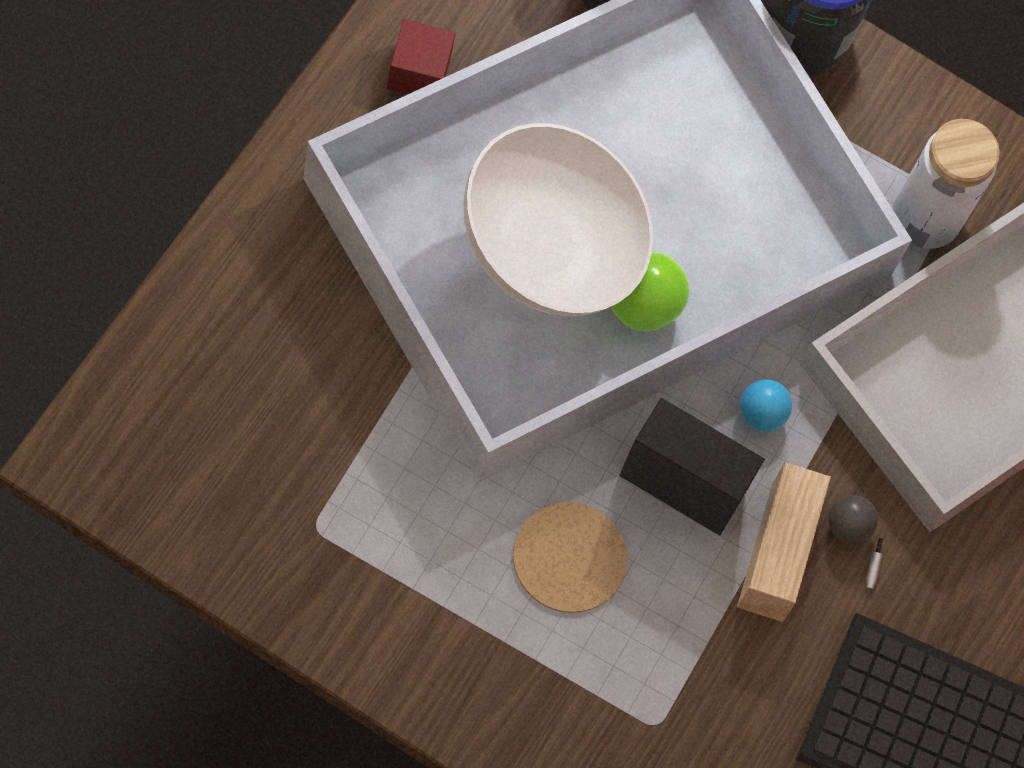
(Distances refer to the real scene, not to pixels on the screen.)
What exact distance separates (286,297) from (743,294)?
1.247ft

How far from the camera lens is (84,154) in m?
3.49

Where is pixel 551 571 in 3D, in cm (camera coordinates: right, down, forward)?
(3.2, 15.0, 257.1)

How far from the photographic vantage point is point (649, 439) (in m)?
2.53

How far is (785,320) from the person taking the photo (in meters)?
2.65

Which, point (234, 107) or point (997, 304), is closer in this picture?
point (997, 304)

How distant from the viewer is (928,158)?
259.8cm

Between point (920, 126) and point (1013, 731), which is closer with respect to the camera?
point (1013, 731)

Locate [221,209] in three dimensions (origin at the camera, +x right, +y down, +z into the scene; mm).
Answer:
(-240, -144, 2652)

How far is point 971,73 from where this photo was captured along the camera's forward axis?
364.1 cm

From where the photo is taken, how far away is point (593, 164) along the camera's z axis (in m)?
2.62

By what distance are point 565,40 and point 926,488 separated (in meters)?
0.48

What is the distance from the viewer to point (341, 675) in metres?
2.53

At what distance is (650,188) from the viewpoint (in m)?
2.70

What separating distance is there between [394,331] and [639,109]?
296 mm

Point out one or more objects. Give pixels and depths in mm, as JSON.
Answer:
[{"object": "jar", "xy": [947, 182], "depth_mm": 2591}, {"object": "ball", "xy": [853, 519], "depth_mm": 2578}]

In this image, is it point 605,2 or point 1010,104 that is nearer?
point 605,2

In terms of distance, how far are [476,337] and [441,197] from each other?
0.417 feet
